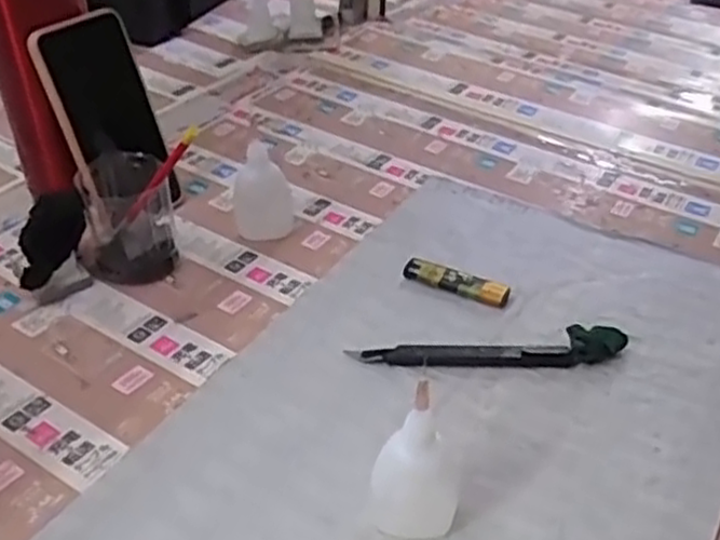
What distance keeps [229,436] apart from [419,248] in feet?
0.75

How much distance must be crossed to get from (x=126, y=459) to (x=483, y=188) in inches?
15.02

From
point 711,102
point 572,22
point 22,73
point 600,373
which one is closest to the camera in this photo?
point 600,373

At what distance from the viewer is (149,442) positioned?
18.09 inches

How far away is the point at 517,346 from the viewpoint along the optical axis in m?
0.51

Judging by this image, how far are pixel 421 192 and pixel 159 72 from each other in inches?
14.30

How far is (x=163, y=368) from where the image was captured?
510 millimetres

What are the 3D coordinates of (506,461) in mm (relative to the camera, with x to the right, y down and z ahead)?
(86, 113, 447)

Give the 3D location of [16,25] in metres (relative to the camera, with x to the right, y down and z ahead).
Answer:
(-0.251, -0.179, 0.577)

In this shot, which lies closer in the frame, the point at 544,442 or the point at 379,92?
the point at 544,442

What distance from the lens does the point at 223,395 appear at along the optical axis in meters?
0.49

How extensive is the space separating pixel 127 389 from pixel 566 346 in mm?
286

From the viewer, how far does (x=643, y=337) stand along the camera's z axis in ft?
1.72

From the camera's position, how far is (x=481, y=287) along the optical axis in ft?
1.82

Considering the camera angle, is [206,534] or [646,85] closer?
[206,534]

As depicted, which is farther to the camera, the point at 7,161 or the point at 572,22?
the point at 572,22

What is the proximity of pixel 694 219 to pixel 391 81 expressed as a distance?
0.36 metres

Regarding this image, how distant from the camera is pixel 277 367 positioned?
0.51 metres

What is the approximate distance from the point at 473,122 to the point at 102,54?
35.6 cm

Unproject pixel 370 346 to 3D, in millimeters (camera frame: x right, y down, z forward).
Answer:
(7, 52, 520)

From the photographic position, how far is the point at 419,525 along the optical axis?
404 mm

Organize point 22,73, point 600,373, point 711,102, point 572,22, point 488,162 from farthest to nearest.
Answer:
point 572,22 → point 711,102 → point 488,162 → point 22,73 → point 600,373

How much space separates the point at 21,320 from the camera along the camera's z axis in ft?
1.80
